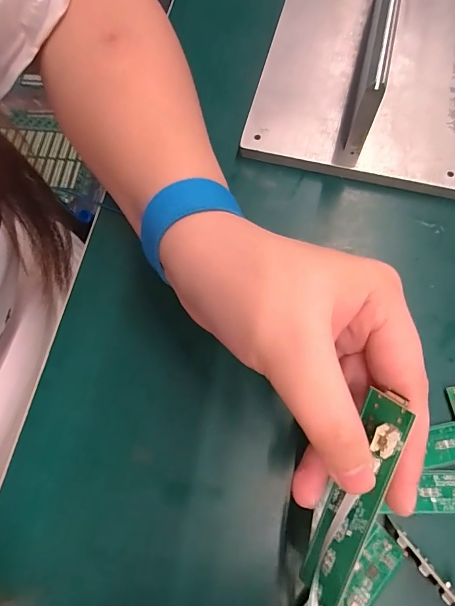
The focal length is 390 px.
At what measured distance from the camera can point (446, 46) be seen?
0.24 m

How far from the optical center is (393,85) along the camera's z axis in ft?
0.78

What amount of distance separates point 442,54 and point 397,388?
0.795 feet

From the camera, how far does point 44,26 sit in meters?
0.21

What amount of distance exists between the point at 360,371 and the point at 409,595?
0.370 feet

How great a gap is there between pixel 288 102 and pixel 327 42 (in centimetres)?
5.9

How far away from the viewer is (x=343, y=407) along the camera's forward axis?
4.98 inches

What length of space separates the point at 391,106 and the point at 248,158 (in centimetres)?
9.8

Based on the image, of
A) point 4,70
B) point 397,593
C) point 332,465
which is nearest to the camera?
point 332,465

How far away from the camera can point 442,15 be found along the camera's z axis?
0.25 meters

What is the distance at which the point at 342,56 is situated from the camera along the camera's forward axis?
0.812 ft

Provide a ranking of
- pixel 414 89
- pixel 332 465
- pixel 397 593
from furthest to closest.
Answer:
1. pixel 414 89
2. pixel 397 593
3. pixel 332 465

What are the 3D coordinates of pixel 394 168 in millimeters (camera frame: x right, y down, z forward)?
(102, -82, 224)

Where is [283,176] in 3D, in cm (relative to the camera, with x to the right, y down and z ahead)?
(3.7, -8.2, 24.1)

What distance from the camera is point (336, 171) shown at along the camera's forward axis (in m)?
0.23

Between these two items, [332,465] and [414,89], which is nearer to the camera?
[332,465]

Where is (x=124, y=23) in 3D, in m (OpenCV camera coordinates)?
(-0.058, -0.160, 0.210)

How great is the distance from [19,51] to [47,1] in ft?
0.10

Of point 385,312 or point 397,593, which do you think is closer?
point 385,312

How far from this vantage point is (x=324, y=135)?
0.23 meters

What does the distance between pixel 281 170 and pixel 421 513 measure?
0.20 metres

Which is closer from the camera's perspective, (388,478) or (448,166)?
(388,478)

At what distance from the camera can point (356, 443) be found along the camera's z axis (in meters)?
0.13
